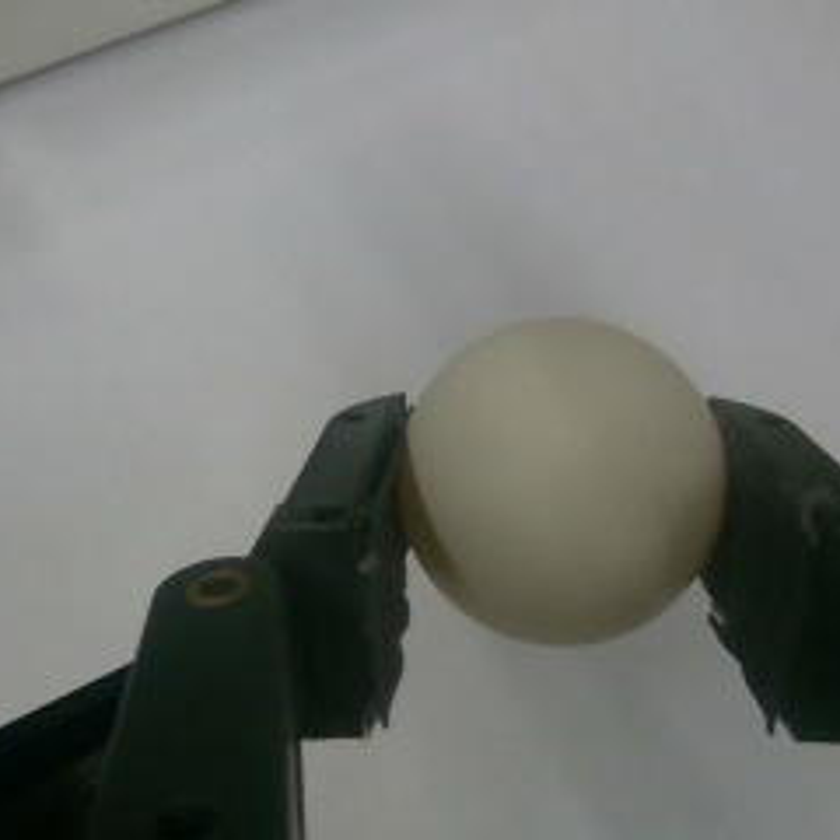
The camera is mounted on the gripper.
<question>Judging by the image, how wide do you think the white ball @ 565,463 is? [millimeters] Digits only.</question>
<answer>37</answer>
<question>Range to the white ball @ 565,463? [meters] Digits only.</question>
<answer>0.08</answer>
